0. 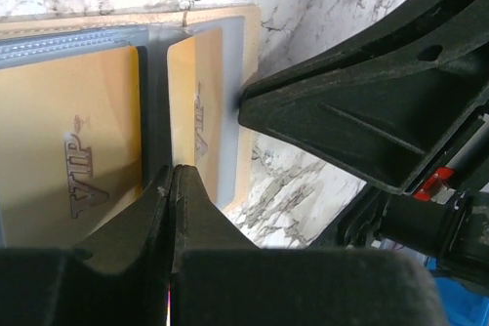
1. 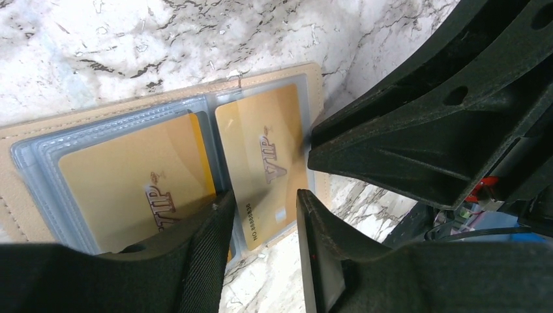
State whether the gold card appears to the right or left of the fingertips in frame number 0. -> left
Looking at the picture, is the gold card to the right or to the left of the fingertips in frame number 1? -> left
